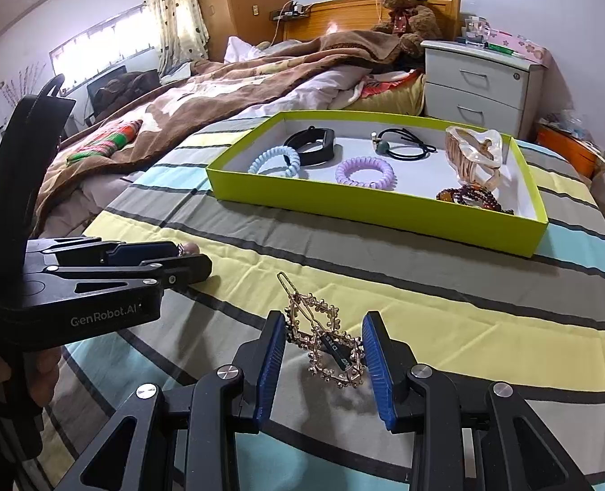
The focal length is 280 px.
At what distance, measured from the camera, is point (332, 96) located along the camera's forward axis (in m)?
0.734

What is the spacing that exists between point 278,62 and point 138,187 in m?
1.009

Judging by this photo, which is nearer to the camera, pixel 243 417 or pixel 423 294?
pixel 243 417

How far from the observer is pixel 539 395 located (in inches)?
3.45

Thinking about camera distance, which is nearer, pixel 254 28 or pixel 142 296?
pixel 142 296

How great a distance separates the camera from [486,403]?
0.058 meters

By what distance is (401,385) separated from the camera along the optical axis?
0.069 m

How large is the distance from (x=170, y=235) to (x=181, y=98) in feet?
3.001

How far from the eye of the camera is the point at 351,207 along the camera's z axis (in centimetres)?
19.2

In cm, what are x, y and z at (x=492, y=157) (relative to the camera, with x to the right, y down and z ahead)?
(16.2, -7.8, 18.9)

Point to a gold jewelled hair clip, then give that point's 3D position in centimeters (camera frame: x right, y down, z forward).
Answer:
(323, 334), at (0.9, 4.0, 11.9)

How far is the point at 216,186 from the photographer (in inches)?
9.54

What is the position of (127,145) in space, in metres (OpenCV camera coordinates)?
(-0.559, -0.317, 0.705)

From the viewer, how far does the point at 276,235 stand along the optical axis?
0.206m

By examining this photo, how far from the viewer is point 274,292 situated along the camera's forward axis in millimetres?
170

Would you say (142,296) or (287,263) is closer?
(142,296)

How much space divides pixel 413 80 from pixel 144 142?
93.9cm

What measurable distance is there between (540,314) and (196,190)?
1.047ft
